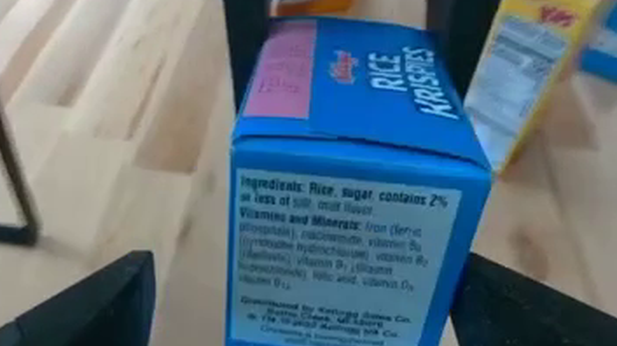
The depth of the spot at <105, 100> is 378 mm.
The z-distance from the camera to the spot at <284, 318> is 100 mm.
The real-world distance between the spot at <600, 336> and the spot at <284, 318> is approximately 49 mm.
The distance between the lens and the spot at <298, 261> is 94 mm.
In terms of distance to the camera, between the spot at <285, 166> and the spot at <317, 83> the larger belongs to the spot at <317, 83>.
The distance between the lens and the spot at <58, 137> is 347 mm.
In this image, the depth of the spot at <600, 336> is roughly 76 mm.
